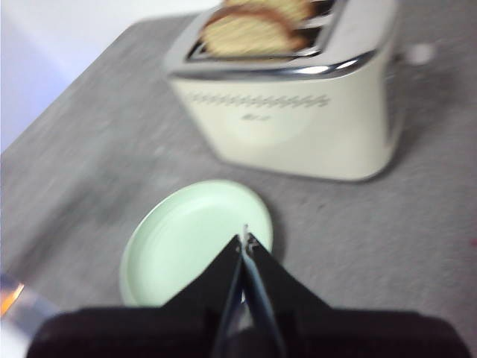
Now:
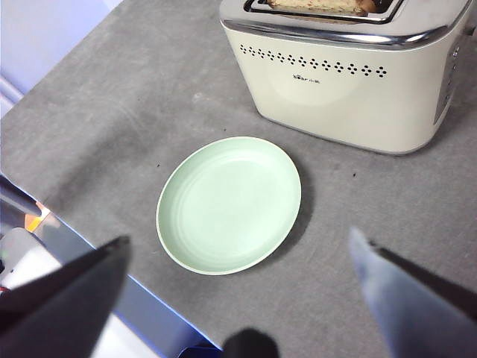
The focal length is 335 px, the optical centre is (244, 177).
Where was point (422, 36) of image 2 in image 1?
[353, 62]
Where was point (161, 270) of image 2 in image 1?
hidden
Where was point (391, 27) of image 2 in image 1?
[323, 57]
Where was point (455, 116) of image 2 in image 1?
[408, 137]
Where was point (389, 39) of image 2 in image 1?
[323, 69]
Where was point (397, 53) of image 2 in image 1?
[333, 80]
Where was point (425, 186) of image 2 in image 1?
[391, 208]
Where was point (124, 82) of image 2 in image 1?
[85, 146]
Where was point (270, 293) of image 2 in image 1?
hidden
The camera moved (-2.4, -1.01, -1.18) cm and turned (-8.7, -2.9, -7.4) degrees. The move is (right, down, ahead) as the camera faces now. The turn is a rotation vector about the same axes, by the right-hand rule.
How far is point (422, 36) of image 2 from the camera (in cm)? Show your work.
Match in image 1: (353, 62)
Lens distortion: small
Without the rotation = (353, 62) rotated by (8.7, 2.9, 7.4) degrees = (399, 17)
Parallax in x = 399 − 422 = -23 px
Pixels from centre = 399 − 244 = 155 px
Depth = (focal length × move right − pixels from centre × move ahead) / parallax = (335 × (-2.4) − 155 × (-1.18)) / (-23) = (-804 − (-182.9)) / (-23) = -621.1 / (-23) = 27.0 cm
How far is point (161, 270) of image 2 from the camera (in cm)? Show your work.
Match in image 1: hidden, so can't triangulate
Depth by eye ≈ 43.9 cm
